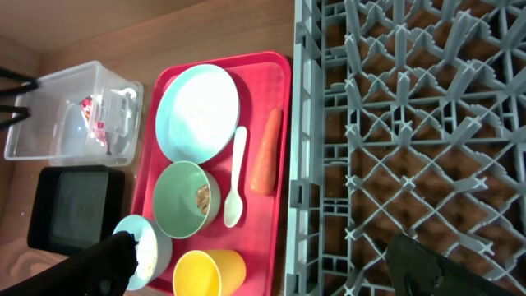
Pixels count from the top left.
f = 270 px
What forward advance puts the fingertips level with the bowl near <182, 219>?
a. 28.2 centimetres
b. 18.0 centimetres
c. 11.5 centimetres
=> a
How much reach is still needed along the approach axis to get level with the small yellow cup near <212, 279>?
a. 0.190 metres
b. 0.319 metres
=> a
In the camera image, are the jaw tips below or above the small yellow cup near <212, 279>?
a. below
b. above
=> b
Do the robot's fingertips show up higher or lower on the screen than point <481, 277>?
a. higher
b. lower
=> a
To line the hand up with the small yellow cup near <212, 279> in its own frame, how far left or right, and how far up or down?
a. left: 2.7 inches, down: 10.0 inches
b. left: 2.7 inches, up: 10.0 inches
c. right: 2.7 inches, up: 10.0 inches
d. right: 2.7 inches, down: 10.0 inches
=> a
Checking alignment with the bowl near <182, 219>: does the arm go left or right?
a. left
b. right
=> a
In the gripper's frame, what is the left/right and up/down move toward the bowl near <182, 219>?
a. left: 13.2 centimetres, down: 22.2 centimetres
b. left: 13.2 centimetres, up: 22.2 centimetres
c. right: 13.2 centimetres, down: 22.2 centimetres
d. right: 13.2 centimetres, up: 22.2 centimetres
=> a
